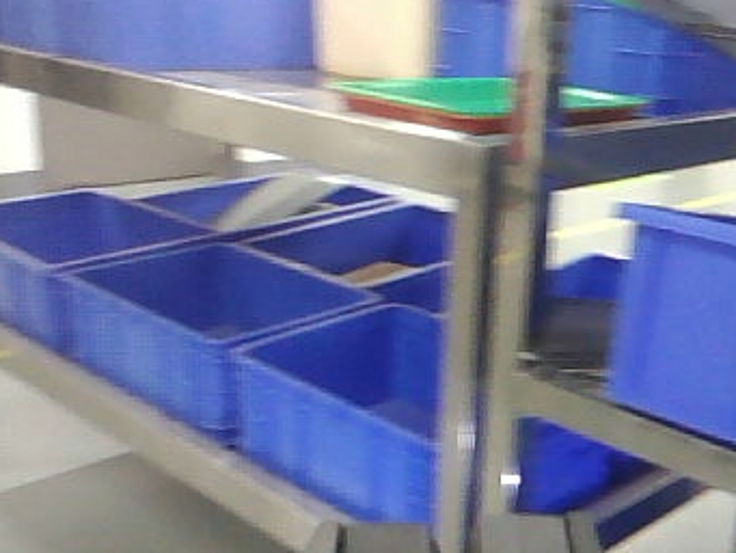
(1) Give the depth of pixel (417, 124) relative to the camera. Give it in m. Leave out the unit.
Solution: 1.12
(2) How far into the scene is pixel (227, 217), counting from the camera (m)? Leave out the unit.
Solution: 2.28
(3) Tell me the distance from the viewpoint to pixel (406, 370). Give it in m. Leave out the unit.
Solution: 1.58
(4) Please tell me the depth of pixel (89, 65) as seen from the camera. Give it in m. Leave out the unit.
Solution: 1.46
(5) If I drew a straight line from pixel (411, 20) to pixel (406, 370), how long would it be (m)? Leave out the unit.
Solution: 0.51
(6) Depth to pixel (11, 273), please. Give it in m. Leave out the unit.
Solution: 1.85
(7) If you stretched a string from pixel (89, 65) straight to pixel (11, 273), how long would it be (m)? Leave out the unit.
Solution: 0.53
(8) How far into the scene is pixel (411, 20), counting from the camera (m)? Leave out the unit.
Solution: 1.58
